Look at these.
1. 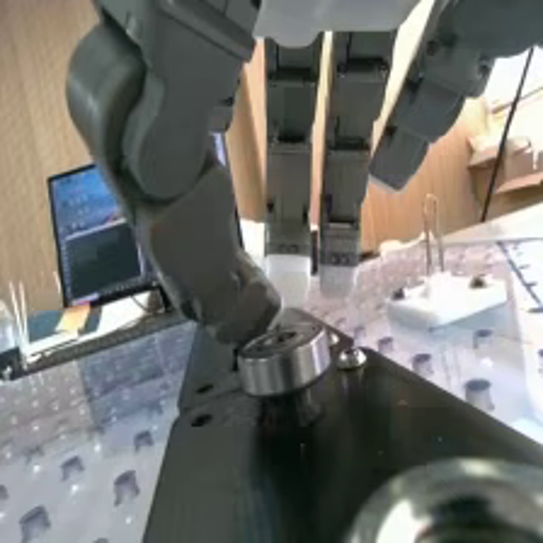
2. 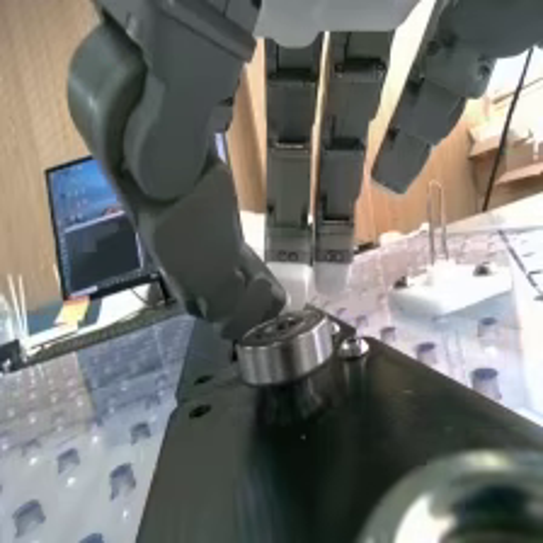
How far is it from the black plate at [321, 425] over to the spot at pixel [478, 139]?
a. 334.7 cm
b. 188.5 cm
a
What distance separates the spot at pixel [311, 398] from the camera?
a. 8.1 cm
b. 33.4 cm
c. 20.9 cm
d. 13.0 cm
a
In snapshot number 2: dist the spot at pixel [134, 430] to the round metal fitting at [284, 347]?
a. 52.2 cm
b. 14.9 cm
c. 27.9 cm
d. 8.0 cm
d
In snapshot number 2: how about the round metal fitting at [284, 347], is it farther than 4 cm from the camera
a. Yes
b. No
a
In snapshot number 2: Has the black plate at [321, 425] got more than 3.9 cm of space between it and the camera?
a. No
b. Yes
b
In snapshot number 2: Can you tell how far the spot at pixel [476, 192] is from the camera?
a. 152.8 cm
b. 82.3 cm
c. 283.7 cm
c
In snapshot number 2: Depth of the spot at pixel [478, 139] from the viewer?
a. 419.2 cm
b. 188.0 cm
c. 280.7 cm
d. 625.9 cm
c
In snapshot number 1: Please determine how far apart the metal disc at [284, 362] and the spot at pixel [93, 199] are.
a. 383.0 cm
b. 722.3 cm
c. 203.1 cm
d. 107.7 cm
d
